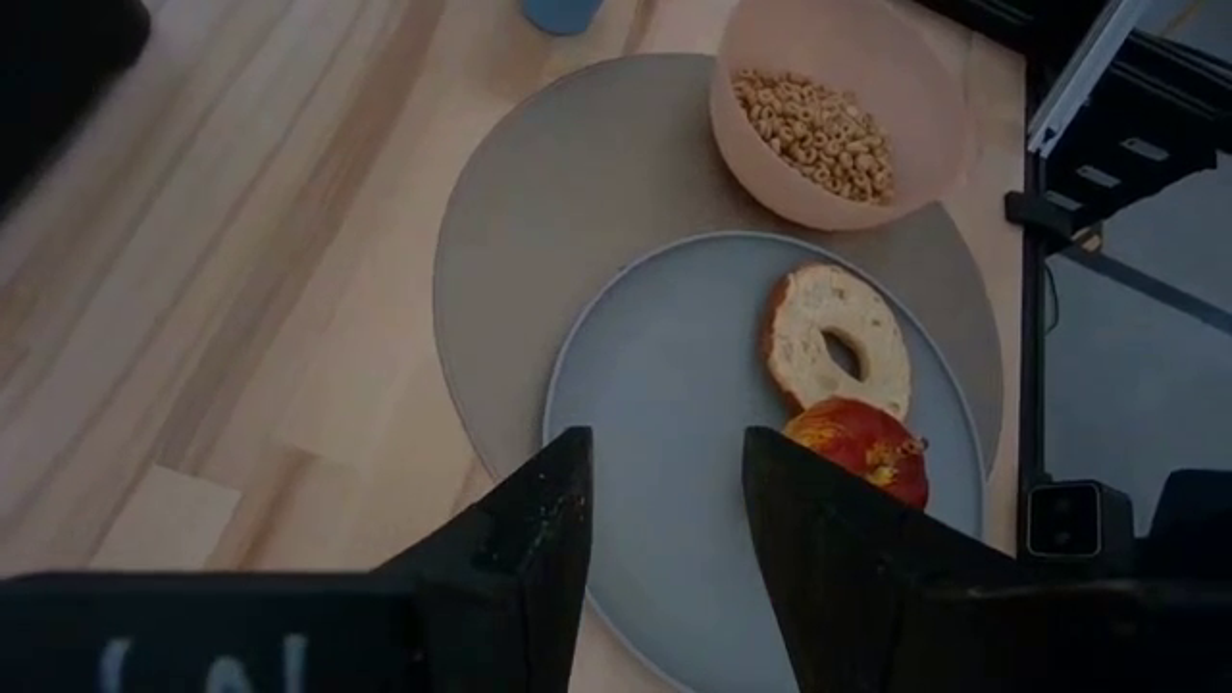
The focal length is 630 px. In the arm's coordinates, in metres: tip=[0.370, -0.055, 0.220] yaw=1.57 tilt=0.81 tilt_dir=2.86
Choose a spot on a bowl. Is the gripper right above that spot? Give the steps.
Bowl: pixel (844, 41)
Going straight down, the gripper lands at: (517, 571)
Offset right in the picture ≈ 0.200 m
Offset up in the picture ≈ 0.355 m
Picture right, in the arm's axes = (cos(yaw), sin(yaw)) = (cos(1.57), sin(1.57)) = (0.001, 1.000)
Picture up, in the arm's axes = (-sin(yaw), cos(yaw)) = (-1.000, 0.001)
Move = offset right * picture right + offset up * picture up = 0.200 * (0.001, 1.000) + 0.355 * (-1.000, 0.001) = (-0.355, 0.200) m
Goal = tip + move = (0.370, -0.055) + (-0.355, 0.200) = (0.015, 0.145) m
Length of the move = sqrt((-0.355)^2 + 0.200^2) = 0.407 m
Lined up (within 0.02 m)? 0.407 >= 0.02, so no
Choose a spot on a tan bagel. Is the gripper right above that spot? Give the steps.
Tan bagel: pixel (822, 305)
Going straight down, the gripper lands at: (517, 571)
Offset right in the picture ≈ 0.172 m
Offset up in the picture ≈ 0.155 m
Picture right, in the arm's axes = (cos(yaw), sin(yaw)) = (cos(1.57), sin(1.57)) = (0.001, 1.000)
Picture up, in the arm's axes = (-sin(yaw), cos(yaw)) = (-1.000, 0.001)
Move = offset right * picture right + offset up * picture up = 0.172 * (0.001, 1.000) + 0.155 * (-1.000, 0.001) = (-0.155, 0.172) m
Goal = tip + move = (0.370, -0.055) + (-0.155, 0.172) = (0.215, 0.117) m
Length of the move = sqrt((-0.155)^2 + 0.172^2) = 0.232 m
Lined up (within 0.02 m)? 0.232 >= 0.02, so no
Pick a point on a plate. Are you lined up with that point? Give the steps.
Plate: pixel (661, 382)
Going straight down, the gripper lands at: (517, 571)
Offset right in the picture ≈ 0.075 m
Offset up in the picture ≈ 0.104 m
Picture right, in the arm's axes = (cos(yaw), sin(yaw)) = (cos(1.57), sin(1.57)) = (0.001, 1.000)
Picture up, in the arm's axes = (-sin(yaw), cos(yaw)) = (-1.000, 0.001)
Move = offset right * picture right + offset up * picture up = 0.075 * (0.001, 1.000) + 0.104 * (-1.000, 0.001) = (-0.104, 0.075) m
Goal = tip + move = (0.370, -0.055) + (-0.104, 0.075) = (0.266, 0.020) m
Length of the move = sqrt((-0.104)^2 + 0.075^2) = 0.128 m
Lined up (within 0.02 m)? 0.128 >= 0.02, so no
